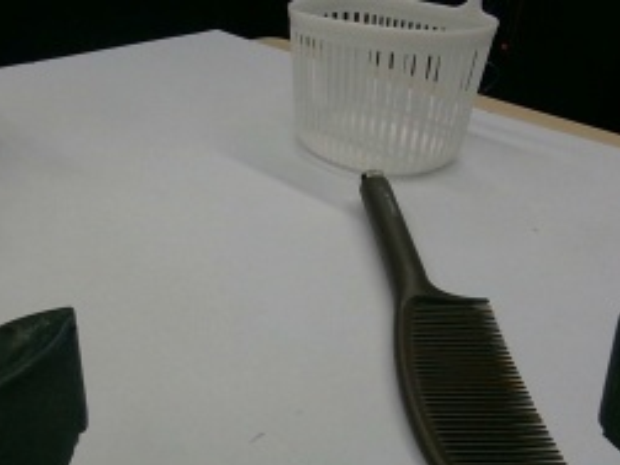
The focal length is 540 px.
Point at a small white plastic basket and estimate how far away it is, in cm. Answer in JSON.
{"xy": [389, 55], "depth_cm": 31.5}
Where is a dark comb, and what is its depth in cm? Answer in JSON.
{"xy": [480, 431], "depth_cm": 19.4}
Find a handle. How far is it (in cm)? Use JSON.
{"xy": [399, 257], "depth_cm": 26.7}
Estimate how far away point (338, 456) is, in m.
0.194
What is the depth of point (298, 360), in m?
0.231
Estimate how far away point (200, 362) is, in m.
0.230
